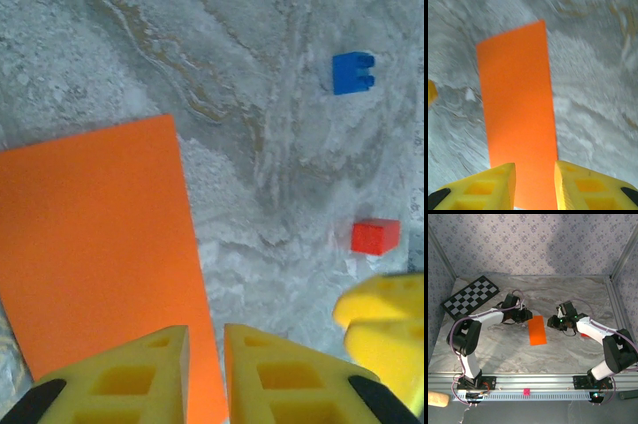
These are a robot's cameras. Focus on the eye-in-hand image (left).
In the wrist camera's image, what's the vertical gap between the small blue cube at x=353, y=72 and the gripper's pointing direction? A rough figure will do.
Answer:
up by 5cm
How far is the small red cube at x=375, y=237 from where the fingertips are? A rough figure will do.
Answer:
about 30cm
How far sideways must you move the gripper to be aligned with the small blue cube at x=353, y=72? A rough figure will do.
Answer:
right by 12cm
